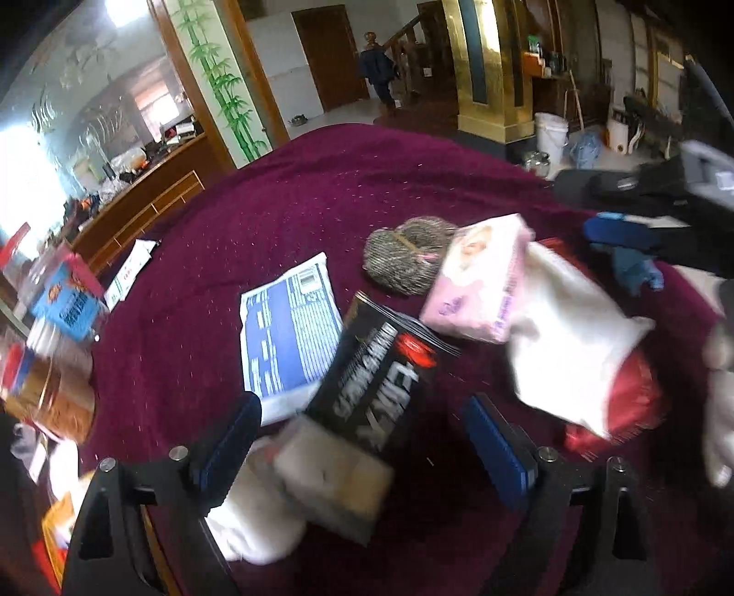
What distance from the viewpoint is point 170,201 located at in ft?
2.640

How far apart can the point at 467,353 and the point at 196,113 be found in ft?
3.695

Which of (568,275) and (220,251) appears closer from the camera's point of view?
(568,275)

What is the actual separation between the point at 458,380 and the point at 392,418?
5.7 centimetres

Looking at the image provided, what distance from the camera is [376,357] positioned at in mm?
132

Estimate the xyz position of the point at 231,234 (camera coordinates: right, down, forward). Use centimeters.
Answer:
(-17.0, -10.6, 32.8)

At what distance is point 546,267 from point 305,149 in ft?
1.501

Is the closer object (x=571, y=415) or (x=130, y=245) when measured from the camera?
(x=571, y=415)

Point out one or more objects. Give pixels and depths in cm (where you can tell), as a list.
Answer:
- pink tissue pack [477,284]: 14.2 cm
- white pouch [569,348]: 11.7 cm
- blue-white packet [288,339]: 18.4 cm
- person [378,68]
- red packet [637,394]
- grey knitted roll [408,261]: 18.2 cm

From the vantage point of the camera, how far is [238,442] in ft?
0.275

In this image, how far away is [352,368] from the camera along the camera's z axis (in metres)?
0.126

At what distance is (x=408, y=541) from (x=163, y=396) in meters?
0.222

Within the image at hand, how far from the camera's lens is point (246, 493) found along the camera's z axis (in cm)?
11.3

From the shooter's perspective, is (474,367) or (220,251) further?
(220,251)

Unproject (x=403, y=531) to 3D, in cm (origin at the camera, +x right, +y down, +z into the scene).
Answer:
(2.1, 11.1, 11.4)

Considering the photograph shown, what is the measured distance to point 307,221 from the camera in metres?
0.301

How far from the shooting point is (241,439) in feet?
0.281

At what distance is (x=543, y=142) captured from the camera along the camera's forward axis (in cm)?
150.3
